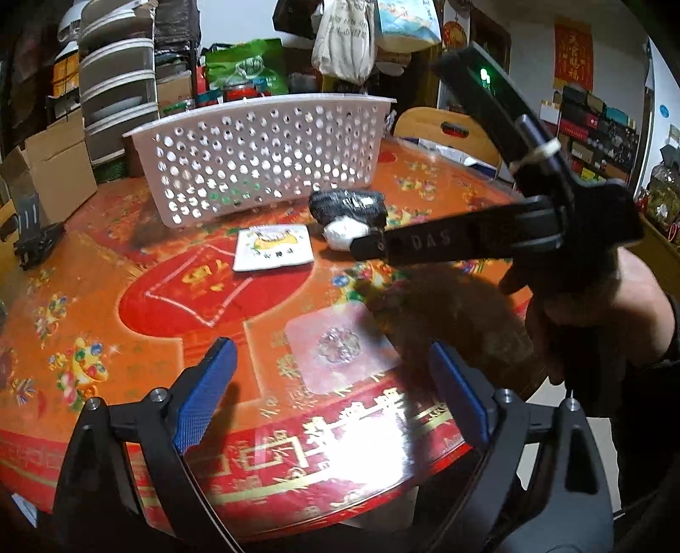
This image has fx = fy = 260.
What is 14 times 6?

14 times 6 is 84.

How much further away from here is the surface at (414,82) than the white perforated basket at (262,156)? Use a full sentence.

Relative to the camera, the surface at (414,82) is deeper than the white perforated basket at (262,156) by 0.748 metres.

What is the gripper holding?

The gripper at the bottom of the photo is open and holding nothing.

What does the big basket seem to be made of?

Plastic

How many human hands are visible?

One hand

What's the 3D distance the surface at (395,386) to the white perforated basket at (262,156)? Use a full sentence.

As the crow flies, the surface at (395,386) to the white perforated basket at (262,156) is 0.232 metres.

